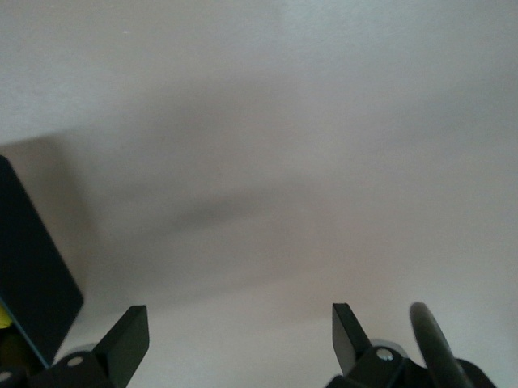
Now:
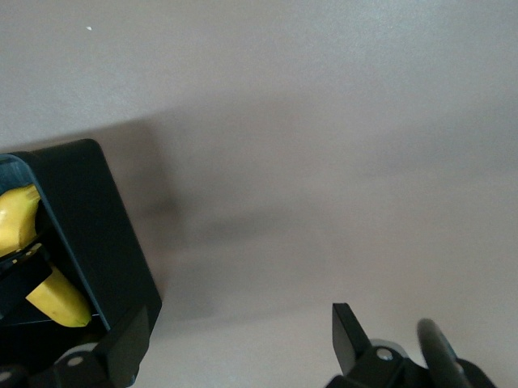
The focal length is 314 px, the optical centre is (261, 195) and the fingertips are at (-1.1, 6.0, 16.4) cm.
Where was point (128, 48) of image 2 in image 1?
[26, 73]
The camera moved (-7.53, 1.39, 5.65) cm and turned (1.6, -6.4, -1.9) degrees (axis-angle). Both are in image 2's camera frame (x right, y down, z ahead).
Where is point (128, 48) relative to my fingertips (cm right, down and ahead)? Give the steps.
Same point in image 1: (26, 73)
Lens distortion: small
Without the rotation = (26, 73) rotated by (-1.6, 6.4, 1.9) degrees = (82, 85)
Disparity in x = 82 - 128 = -46 px
Pixels from centre = 82 - 261 = -179 px
Depth = (focal length * move right - pixels from centre * move ahead) / disparity = (314 * (-7.53) - (-179) * 5.65) / (-46) = (-2364.42 - (-1011.35)) / (-46) = -1353.07 / (-46) = 29.4 cm
Right of the camera ~ -12.5 cm
Down from the camera ~ -13.9 cm
Offset = (right, down, depth) - fingertips = (-12.5, -13.9, 29.4) - (-1.1, 6.0, 16.4) = (-11.4, -19.9, 13.0) cm
Between the fingers? no
